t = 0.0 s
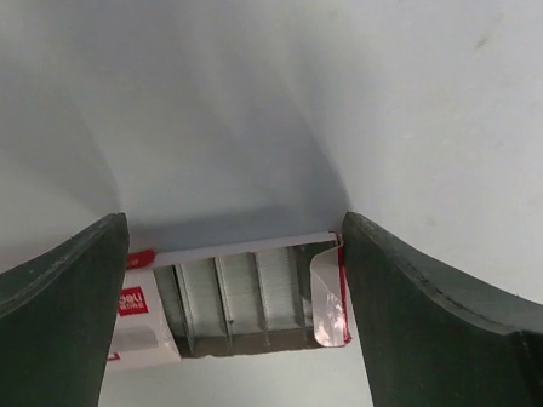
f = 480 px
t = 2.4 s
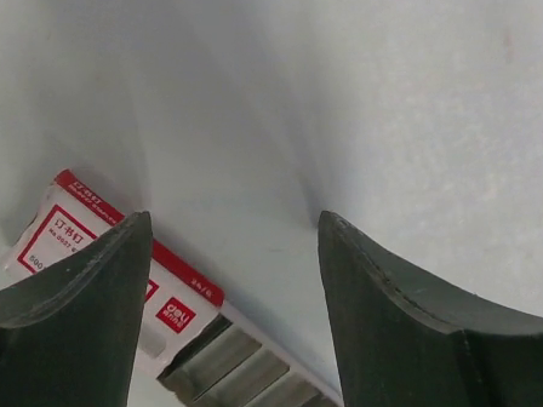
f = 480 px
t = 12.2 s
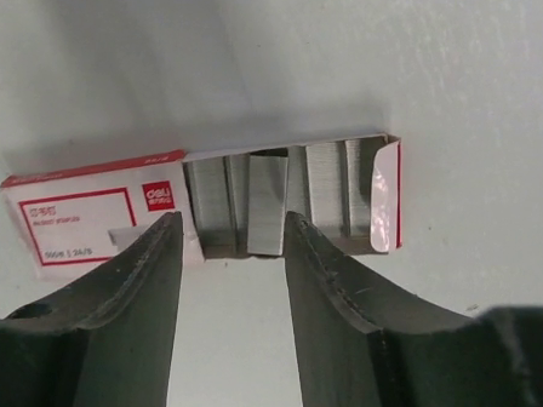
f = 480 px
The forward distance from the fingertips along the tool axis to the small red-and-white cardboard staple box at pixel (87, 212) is 1.2 centimeters.
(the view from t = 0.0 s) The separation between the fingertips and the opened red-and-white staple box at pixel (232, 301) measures 2.9 centimeters.
